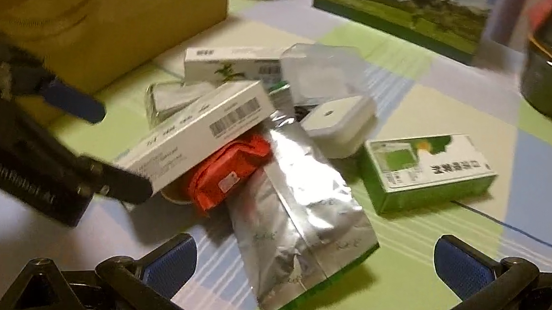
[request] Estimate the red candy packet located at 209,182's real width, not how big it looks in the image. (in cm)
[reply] I'd put it at 2.5 centimetres.
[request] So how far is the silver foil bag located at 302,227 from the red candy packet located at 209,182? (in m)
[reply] The distance is about 0.065 metres.
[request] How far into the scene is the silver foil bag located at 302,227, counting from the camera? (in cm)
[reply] 21.0 centimetres from the camera.
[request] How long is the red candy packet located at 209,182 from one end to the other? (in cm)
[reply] I'd say 6.2 centimetres.
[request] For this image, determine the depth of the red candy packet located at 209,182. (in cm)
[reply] Estimated at 22.3 centimetres.
